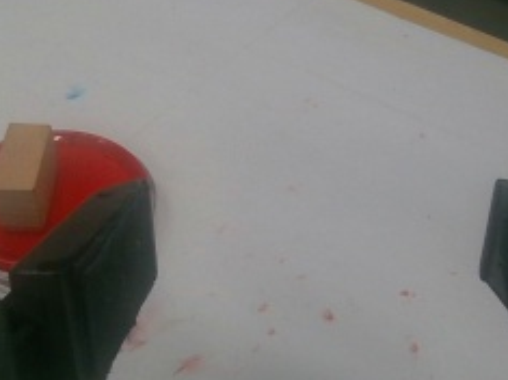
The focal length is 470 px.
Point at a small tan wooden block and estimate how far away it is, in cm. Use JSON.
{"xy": [24, 175], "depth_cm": 16.2}
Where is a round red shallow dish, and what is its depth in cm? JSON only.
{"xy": [96, 165], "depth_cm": 20.3}
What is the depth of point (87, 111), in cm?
24.8
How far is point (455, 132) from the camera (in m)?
0.308
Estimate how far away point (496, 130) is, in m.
0.320
